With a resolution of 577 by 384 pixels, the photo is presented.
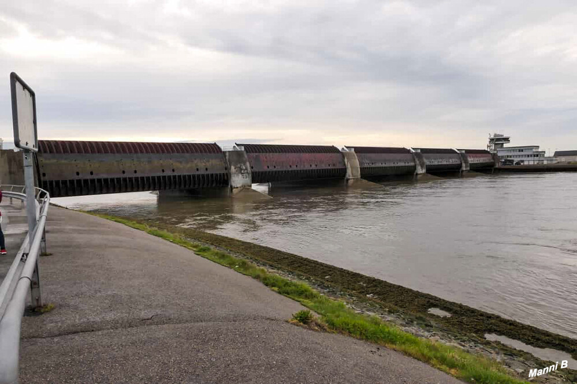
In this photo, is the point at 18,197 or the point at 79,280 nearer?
the point at 79,280

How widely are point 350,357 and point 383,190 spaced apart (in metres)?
50.1

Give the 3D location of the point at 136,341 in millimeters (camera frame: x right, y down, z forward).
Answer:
(-2139, 2110, 5062)

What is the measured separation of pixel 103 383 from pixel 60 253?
6510mm

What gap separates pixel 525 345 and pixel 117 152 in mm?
37608

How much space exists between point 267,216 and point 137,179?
16.0 meters

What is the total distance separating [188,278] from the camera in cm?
886

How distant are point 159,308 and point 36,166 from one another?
31.6 metres

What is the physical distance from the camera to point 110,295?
668 cm

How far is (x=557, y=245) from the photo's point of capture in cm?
1858

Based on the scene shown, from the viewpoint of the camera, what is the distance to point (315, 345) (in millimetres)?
5938

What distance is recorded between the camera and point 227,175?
44906mm

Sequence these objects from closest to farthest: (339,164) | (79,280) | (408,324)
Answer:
1. (79,280)
2. (408,324)
3. (339,164)

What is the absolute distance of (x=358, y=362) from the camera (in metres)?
5.64

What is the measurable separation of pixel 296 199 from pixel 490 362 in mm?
36587

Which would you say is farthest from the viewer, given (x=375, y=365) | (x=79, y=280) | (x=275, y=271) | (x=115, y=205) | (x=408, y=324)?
(x=115, y=205)

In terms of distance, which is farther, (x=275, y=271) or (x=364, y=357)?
(x=275, y=271)

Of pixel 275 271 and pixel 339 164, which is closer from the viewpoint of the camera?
pixel 275 271

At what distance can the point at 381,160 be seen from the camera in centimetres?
6969

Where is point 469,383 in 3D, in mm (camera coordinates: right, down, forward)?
(3009, 3196, 5984)

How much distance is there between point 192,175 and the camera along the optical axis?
41.8 metres

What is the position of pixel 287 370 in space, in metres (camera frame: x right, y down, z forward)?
(-0.01, 2.44, 4.91)

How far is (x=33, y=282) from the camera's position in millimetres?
5586
